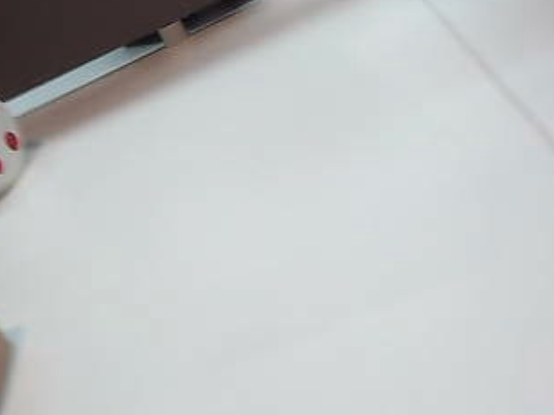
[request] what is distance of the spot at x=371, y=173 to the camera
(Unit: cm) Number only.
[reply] 42.5
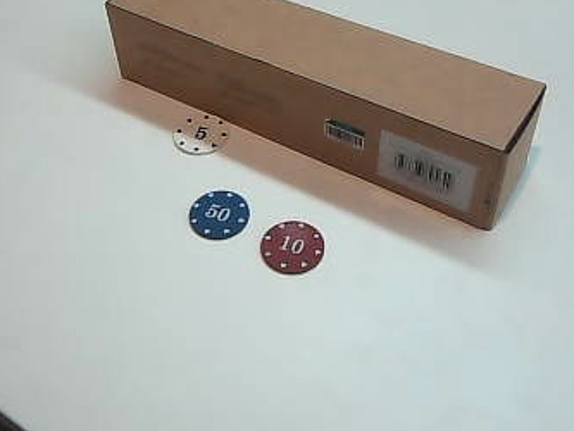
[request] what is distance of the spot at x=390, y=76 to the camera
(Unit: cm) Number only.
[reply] 47.3
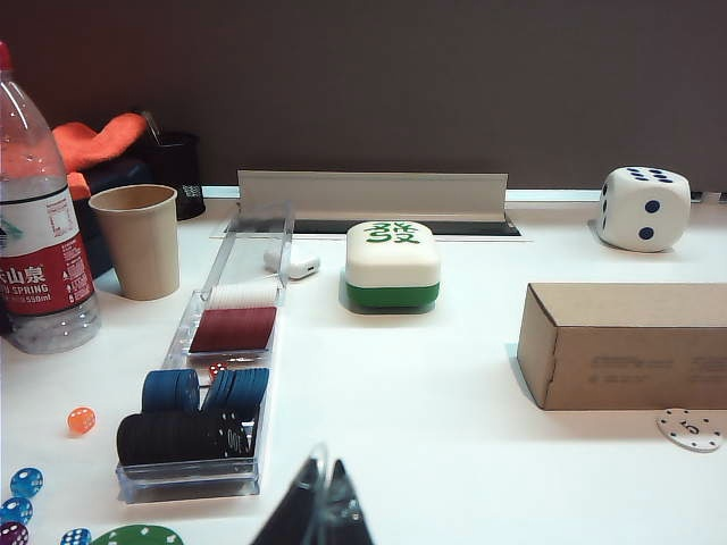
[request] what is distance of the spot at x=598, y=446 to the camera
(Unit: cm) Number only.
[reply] 32.8
